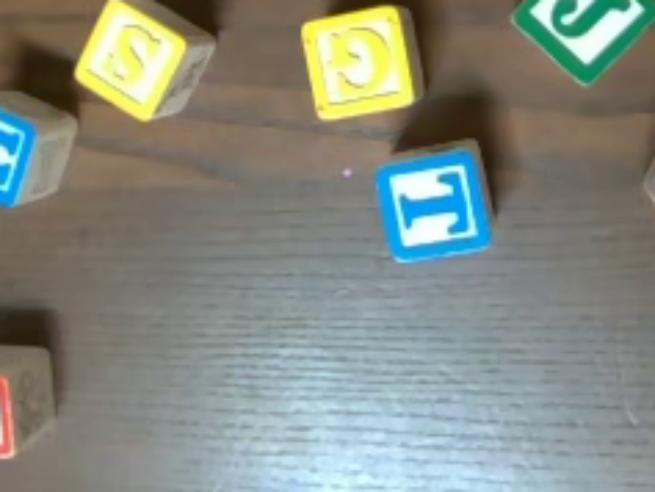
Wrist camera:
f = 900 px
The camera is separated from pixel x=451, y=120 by 11.5 inches.
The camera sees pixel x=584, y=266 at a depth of 11.5 inches.
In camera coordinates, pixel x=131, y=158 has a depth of 12.6 inches.
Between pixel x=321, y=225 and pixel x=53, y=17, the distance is 4.8 inches.
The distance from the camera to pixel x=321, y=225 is 12.2 inches.
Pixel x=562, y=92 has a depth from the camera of 11.1 inches.
